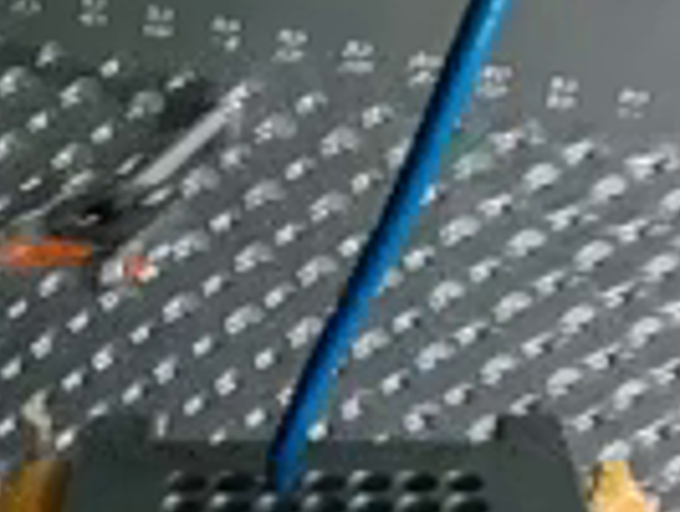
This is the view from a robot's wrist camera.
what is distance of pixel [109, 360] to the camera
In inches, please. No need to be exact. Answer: 19
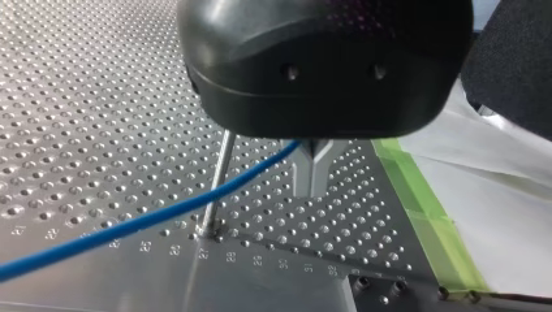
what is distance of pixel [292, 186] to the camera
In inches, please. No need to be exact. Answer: 15
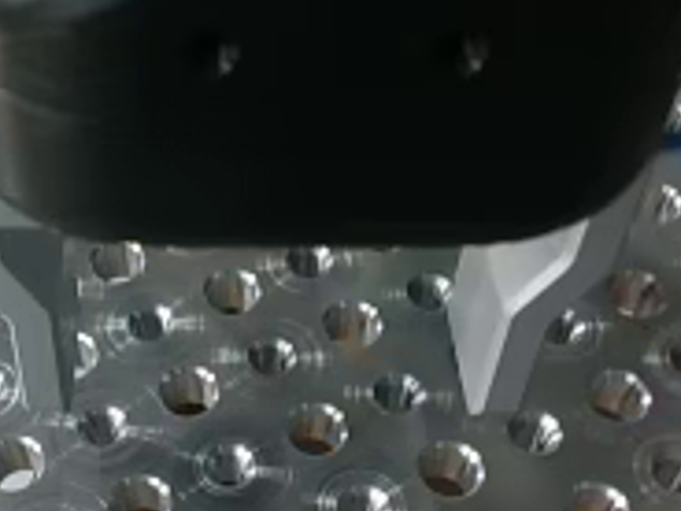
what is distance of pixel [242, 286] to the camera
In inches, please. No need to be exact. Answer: 7
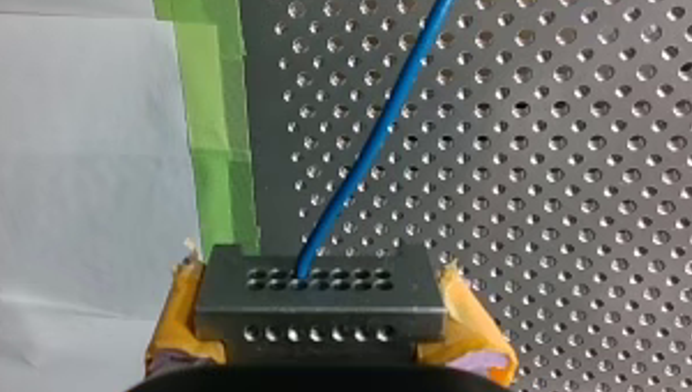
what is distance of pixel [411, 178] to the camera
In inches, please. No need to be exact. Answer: 17
